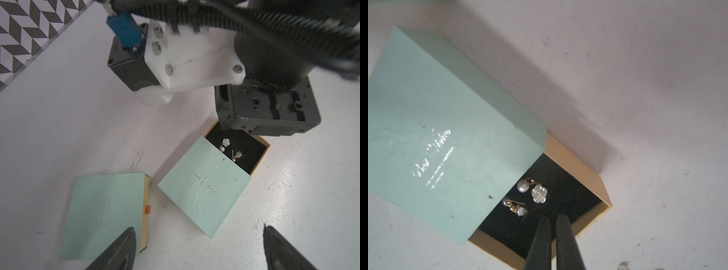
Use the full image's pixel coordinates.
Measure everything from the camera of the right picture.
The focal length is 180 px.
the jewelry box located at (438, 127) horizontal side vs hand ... left
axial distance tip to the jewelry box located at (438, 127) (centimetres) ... 2.4
